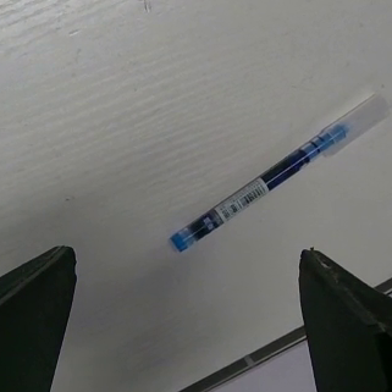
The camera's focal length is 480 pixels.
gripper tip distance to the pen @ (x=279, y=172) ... 5 inches
